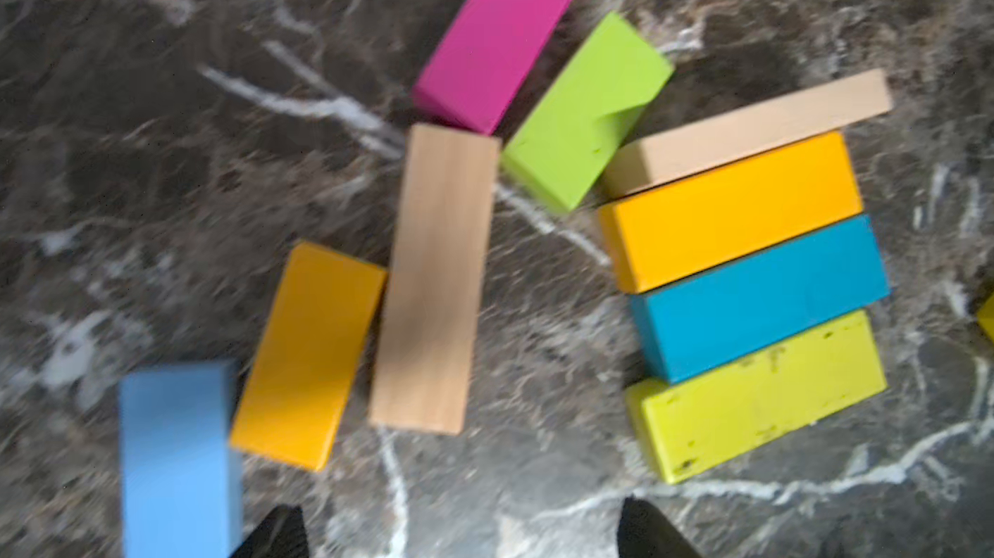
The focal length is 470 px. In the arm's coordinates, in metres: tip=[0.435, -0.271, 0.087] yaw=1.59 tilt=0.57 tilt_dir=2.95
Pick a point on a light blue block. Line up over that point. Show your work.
Light blue block: at (742, 306)
Where the gripper would land: (429, 431)
Error right in the picture ≈ 0.107 m
Error up in the picture ≈ 0.040 m
Picture right, in the arm's axes = (cos(yaw), sin(yaw)) = (cos(1.59), sin(1.59)) = (-0.019, 1.000)
Picture up, in the arm's axes = (-sin(yaw), cos(yaw)) = (-1.000, -0.019)
Move = error right · picture right + error up · picture up = 0.107 · (-0.019, 1.000) + 0.040 · (-1.000, -0.019) = (-0.042, 0.106) m
Goal = tip + move = (0.435, -0.271) + (-0.042, 0.106) = (0.393, -0.165) m
Length of the move = √((-0.042)² + 0.106²) = 0.114 m
Lined up to begin with (within 0.02 m)? 0.114 ≥ 0.02, so no
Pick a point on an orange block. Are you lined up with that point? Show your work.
Orange block: at (694, 224)
Where the gripper would land: (429, 431)
Error right in the picture ≈ 0.089 m
Error up in the picture ≈ 0.065 m
Picture right, in the arm's axes = (cos(yaw), sin(yaw)) = (cos(1.59), sin(1.59)) = (-0.019, 1.000)
Picture up, in the arm's axes = (-sin(yaw), cos(yaw)) = (-1.000, -0.019)
Move = error right · picture right + error up · picture up = 0.089 · (-0.019, 1.000) + 0.065 · (-1.000, -0.019) = (-0.067, 0.088) m
Goal = tip + move = (0.435, -0.271) + (-0.067, 0.088) = (0.368, -0.183) m
Length of the move = √((-0.067)² + 0.088²) = 0.111 m
Lined up (within 0.02 m)? 0.111 ≥ 0.02, so no
